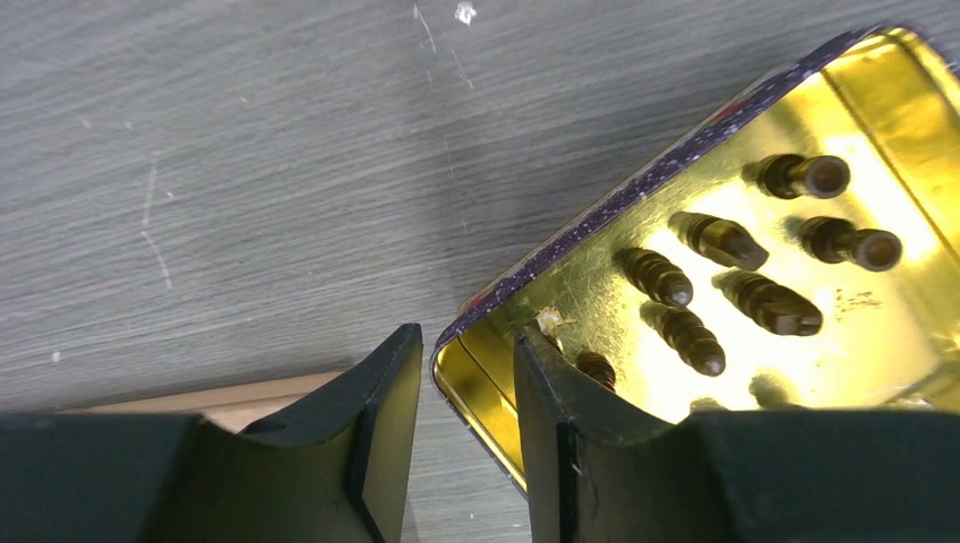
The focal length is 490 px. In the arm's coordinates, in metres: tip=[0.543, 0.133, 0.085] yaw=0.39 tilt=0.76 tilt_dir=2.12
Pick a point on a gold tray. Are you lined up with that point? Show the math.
Gold tray: at (868, 112)
Going straight down, the gripper lands at: (484, 305)
Offset right in the image ≈ 0.134 m
Offset up in the image ≈ 0.071 m
Image right, in the arm's axes = (cos(yaw), sin(yaw)) = (cos(0.39), sin(0.39)) = (0.925, 0.380)
Image up, in the arm's axes = (-sin(yaw), cos(yaw)) = (-0.380, 0.925)
Move = offset right × image right + offset up × image up = 0.134 × (0.925, 0.380) + 0.071 × (-0.380, 0.925) = (0.097, 0.117) m
New position = tip + move = (0.543, 0.133) + (0.097, 0.117) = (0.640, 0.250) m
Length of the move = √(0.097² + 0.117²) = 0.152 m
Lined up (within 0.02 m)? 0.152 ≥ 0.02, so no
